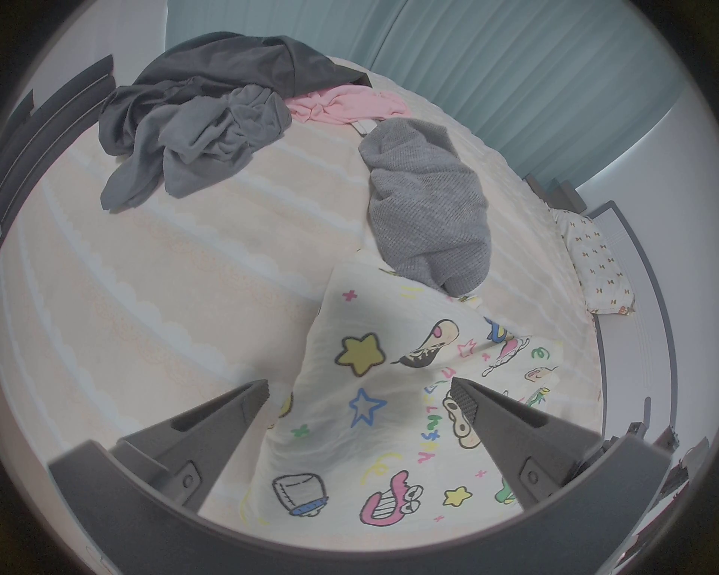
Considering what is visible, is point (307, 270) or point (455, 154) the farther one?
point (455, 154)

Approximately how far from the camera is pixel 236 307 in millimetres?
124

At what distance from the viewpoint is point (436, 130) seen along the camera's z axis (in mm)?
207

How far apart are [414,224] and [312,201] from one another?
103mm

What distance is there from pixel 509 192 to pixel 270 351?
0.79m

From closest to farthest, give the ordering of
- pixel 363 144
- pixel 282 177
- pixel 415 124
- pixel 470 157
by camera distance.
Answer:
pixel 282 177, pixel 415 124, pixel 363 144, pixel 470 157

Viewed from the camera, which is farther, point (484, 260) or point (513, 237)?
point (513, 237)

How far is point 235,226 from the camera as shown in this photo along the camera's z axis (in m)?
0.14

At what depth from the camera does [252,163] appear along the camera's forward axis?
0.575ft

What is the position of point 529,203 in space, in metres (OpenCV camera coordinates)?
(0.738, -0.364, 0.624)

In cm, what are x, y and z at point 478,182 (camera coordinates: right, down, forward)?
(11.3, -9.8, 15.1)

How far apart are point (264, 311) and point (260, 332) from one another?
0.052 feet

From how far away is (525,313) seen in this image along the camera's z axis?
257 mm

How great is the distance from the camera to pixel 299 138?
22.0 centimetres

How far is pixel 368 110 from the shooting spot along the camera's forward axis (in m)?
0.26

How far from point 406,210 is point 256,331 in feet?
0.48

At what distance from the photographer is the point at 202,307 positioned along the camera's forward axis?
4.50 inches

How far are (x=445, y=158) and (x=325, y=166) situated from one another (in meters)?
0.14

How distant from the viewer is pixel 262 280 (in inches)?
5.43

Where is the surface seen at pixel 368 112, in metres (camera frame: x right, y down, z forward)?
(0.017, -0.298, 0.262)

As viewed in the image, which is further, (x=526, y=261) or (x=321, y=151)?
(x=526, y=261)

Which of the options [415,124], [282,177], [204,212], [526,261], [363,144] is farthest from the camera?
[526,261]

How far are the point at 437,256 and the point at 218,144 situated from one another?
8.92 inches
